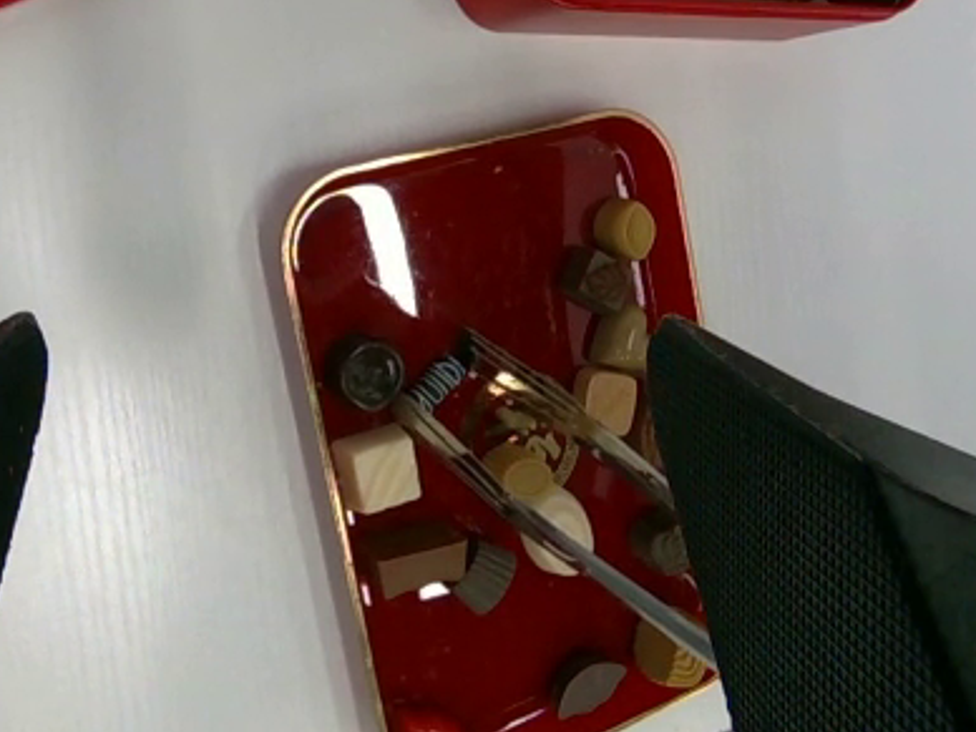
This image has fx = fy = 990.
How far back from the lens is the tray in cm? A rough figure will do.
=> 37 cm.
the chocolates how wide
[cm] A rough figure will do.
=> About 3 cm across.
I want to know how far the chocolates is from the camera. [cm] A rough figure will do.
=> Close to 35 cm.
